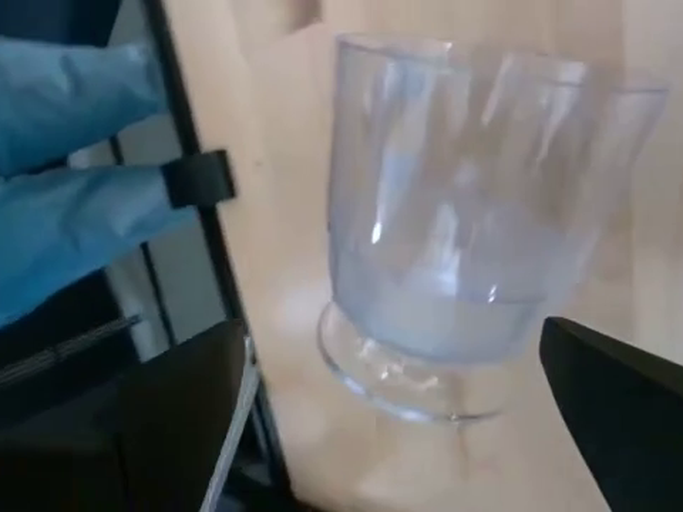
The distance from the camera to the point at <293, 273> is 215 mm.
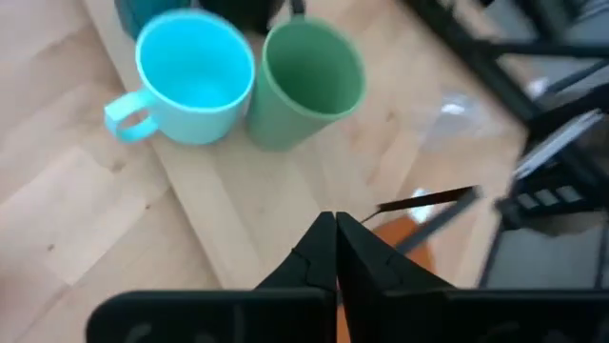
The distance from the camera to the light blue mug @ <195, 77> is 306 mm.
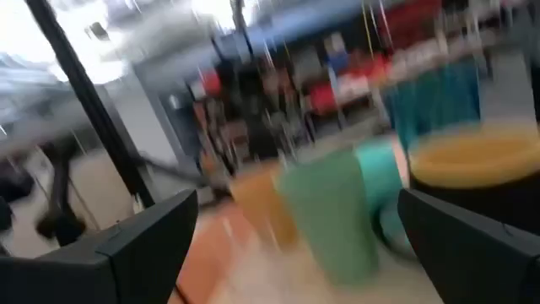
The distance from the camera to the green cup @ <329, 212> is 232 mm.
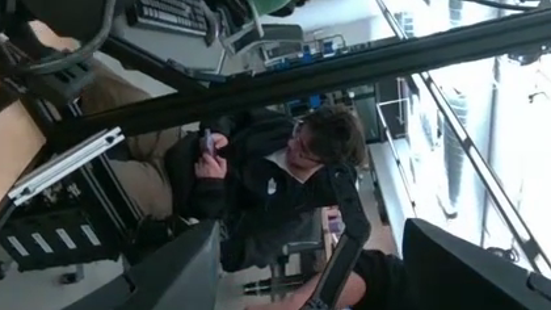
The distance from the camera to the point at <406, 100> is 4542 mm.
